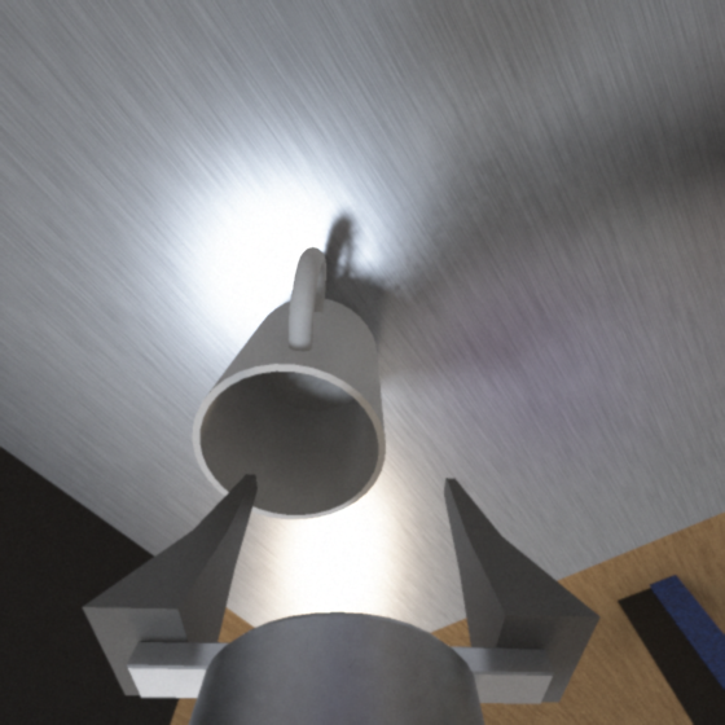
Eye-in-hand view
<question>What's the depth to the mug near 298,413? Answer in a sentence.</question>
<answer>The mug near 298,413 is at a depth of 247 millimetres.</answer>
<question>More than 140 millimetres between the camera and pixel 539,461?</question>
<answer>Yes.</answer>
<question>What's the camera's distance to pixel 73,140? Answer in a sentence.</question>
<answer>The estimated depth of pixel 73,140 from the camera is 190 millimetres.</answer>
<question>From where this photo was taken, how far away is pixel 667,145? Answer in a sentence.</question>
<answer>Measured from the camera, pixel 667,145 is 191 millimetres away.</answer>
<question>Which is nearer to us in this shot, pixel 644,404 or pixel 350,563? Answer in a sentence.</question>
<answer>Depth-wise, of pixel 644,404 and pixel 350,563, the nearer is pixel 644,404.</answer>
